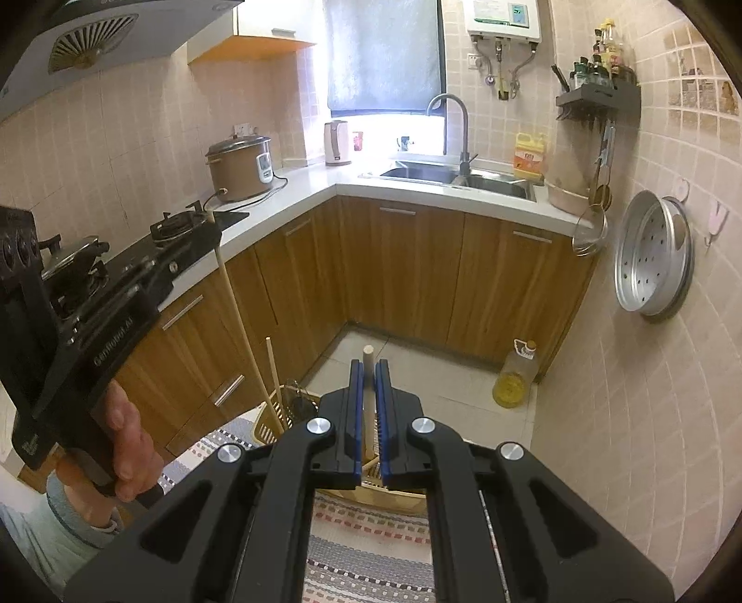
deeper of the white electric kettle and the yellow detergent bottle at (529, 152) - The white electric kettle.
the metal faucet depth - 117 centimeters.
